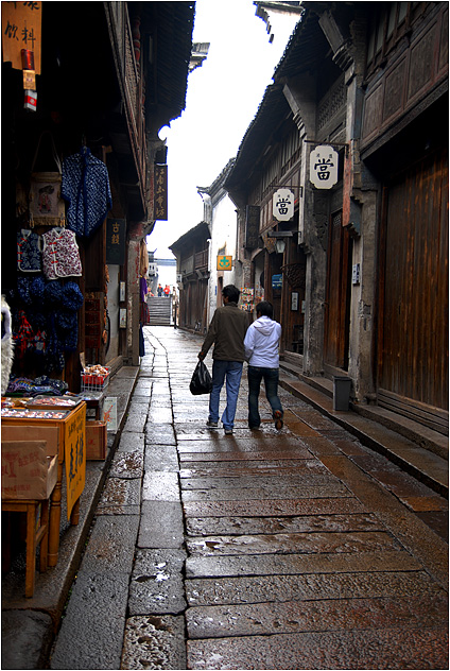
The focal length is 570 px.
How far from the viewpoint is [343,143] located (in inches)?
341

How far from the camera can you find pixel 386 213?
7.84 m

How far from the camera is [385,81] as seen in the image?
7402 mm

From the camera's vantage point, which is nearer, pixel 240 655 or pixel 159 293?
pixel 240 655

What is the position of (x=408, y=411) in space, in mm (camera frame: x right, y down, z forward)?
(2213, 917, 6844)

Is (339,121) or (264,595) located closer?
(264,595)

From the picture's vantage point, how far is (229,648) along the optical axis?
262cm

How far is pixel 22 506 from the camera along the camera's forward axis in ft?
8.66

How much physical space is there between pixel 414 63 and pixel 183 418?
524 cm

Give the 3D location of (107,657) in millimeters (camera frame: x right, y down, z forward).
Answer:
(-524, 1438, 2527)

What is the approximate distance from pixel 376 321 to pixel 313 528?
14.7 ft

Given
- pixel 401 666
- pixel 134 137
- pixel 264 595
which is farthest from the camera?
pixel 134 137

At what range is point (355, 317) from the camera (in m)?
8.33

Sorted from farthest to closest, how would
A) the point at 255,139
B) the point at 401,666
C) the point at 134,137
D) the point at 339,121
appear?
the point at 255,139, the point at 339,121, the point at 134,137, the point at 401,666

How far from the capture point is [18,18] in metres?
2.84

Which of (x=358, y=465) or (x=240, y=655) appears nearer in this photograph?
(x=240, y=655)

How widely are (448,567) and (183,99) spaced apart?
1312cm

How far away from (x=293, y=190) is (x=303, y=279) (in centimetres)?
218

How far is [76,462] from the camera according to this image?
10.8 feet

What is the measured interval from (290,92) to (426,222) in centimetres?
653

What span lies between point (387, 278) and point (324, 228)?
396 cm

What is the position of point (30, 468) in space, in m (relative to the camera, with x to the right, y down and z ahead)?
(-0.90, 0.61, 2.61)

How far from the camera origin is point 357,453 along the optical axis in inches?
242
